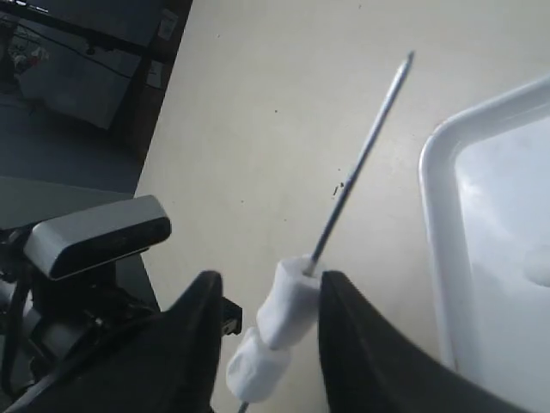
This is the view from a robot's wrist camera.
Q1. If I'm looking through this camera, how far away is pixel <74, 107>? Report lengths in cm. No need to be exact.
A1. 171 cm

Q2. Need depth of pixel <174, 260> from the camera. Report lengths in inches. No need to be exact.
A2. 24 in

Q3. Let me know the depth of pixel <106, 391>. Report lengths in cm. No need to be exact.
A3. 6 cm

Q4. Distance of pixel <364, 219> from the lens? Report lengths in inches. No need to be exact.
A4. 12 in

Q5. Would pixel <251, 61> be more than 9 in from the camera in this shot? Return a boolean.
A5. true

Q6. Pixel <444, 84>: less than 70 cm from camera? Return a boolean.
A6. true

